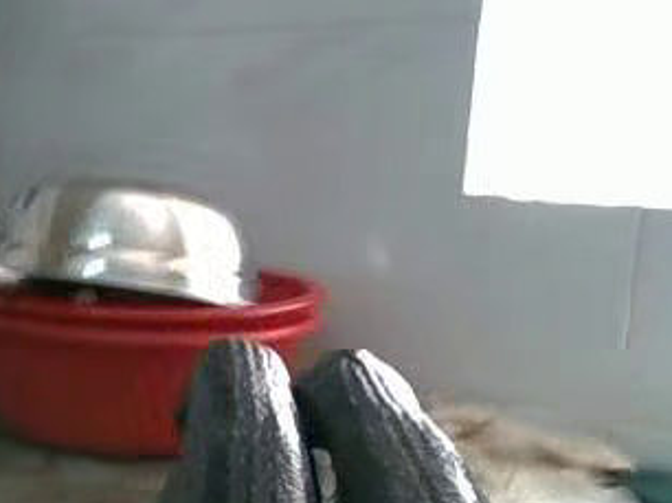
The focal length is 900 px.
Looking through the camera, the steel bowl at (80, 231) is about 616 mm away.
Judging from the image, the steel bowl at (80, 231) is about 177 mm long.
